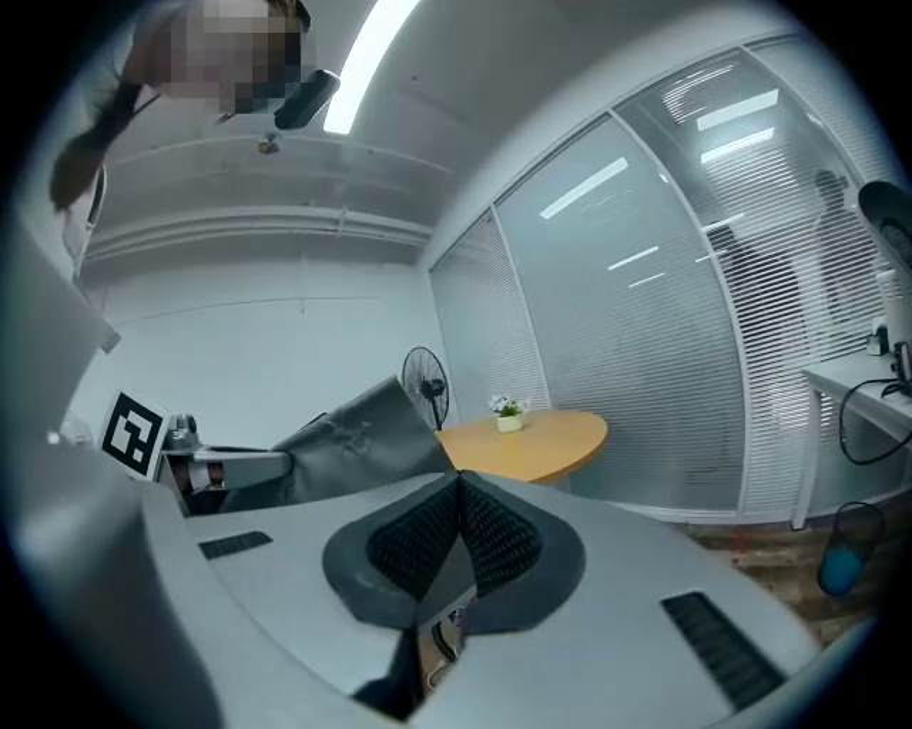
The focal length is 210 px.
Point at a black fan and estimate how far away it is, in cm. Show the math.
Location: (425, 383)
Edge pixels: (410, 352), (444, 419)
Size in pixels = sqrt((444 - 410)^2 + (419 - 352)^2) = 75 px
Actual size ≈ 70.5 cm
Distance = focal length * actual size / size in pixels = 210 * 70.5 / 75 = 197.4 cm
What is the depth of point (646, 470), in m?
0.901
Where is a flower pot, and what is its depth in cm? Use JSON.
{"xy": [510, 423], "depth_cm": 99.8}
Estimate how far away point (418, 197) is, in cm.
224.2
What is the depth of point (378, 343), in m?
2.122
